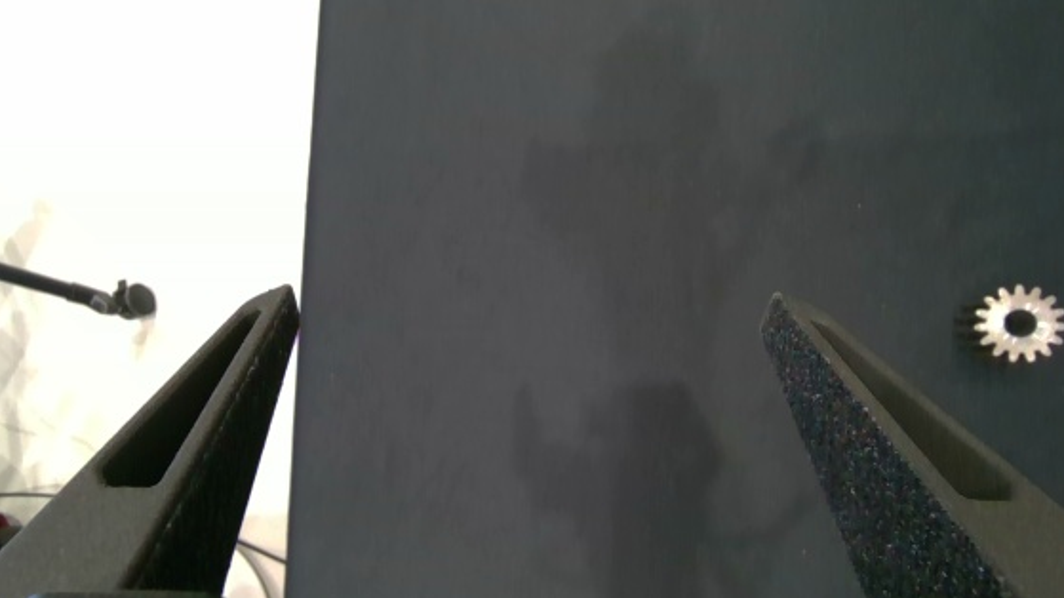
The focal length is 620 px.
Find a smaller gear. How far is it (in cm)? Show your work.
Location: (1019, 324)
Opposite edges: (1017, 361), (1024, 287)
Size in the image = √((1024 - 1017)² + (361 - 287)²) = 74 px
Actual size ≈ 4.1 cm
Depth = focal length × actual size / size in the image = 620 × 4.1 / 74 = 34.4 cm
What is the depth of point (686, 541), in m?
0.395
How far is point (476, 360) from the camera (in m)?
0.437
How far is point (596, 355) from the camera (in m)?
0.416
